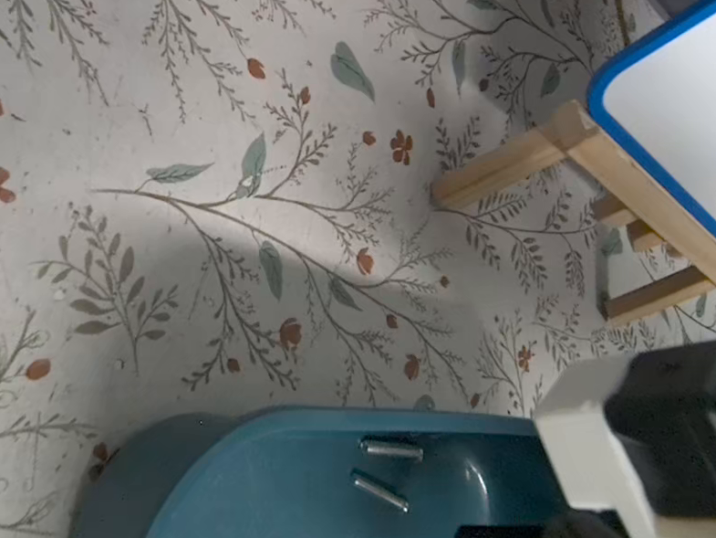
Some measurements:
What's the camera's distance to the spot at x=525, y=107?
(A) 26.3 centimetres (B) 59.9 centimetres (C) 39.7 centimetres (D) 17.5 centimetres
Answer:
C
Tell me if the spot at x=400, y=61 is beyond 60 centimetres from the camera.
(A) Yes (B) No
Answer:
B
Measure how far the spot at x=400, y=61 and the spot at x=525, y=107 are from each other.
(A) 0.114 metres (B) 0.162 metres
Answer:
A
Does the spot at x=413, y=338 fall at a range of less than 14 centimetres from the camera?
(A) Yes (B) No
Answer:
B
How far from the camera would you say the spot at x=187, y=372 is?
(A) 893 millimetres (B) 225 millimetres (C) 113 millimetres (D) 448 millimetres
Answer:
B
